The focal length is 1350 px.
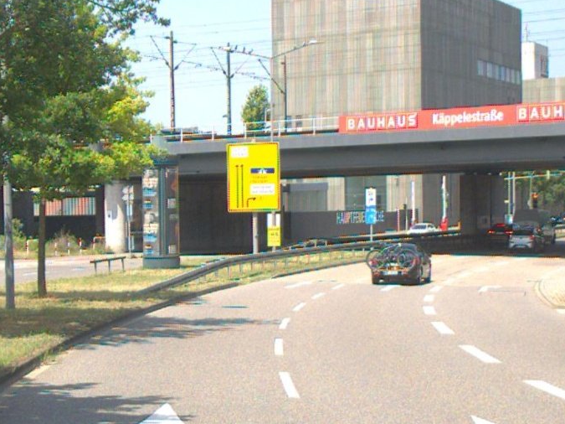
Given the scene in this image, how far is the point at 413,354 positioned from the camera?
2188cm

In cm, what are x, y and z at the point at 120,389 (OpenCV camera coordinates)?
(-186, 194, 1544)

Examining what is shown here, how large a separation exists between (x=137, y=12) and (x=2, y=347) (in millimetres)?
9959

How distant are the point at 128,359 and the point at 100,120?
14187 millimetres

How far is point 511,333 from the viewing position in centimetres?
2695

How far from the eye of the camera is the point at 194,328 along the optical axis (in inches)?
1032

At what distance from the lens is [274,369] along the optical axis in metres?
18.6

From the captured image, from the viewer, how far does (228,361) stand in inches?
768

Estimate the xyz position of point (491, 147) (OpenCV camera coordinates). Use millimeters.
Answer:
(11696, -3398, 77610)

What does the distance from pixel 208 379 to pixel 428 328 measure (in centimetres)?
1184

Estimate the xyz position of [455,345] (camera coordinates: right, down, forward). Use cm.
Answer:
(298, 221, 2376)

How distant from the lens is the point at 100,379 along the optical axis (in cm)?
1642

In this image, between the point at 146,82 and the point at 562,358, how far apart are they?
55.9 ft

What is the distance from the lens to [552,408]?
1484 centimetres

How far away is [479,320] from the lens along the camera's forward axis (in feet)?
101

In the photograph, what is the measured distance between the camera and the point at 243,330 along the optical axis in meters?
26.0

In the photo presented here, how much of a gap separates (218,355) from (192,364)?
150 cm

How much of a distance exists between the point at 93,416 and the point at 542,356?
436 inches
